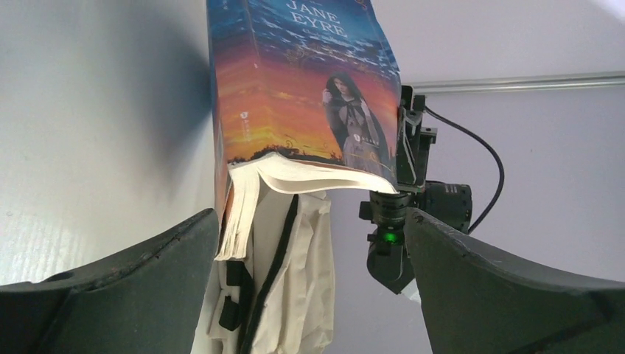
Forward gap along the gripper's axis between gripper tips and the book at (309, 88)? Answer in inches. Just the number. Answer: 3.2
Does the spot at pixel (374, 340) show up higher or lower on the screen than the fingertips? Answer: lower
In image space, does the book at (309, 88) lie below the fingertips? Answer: no
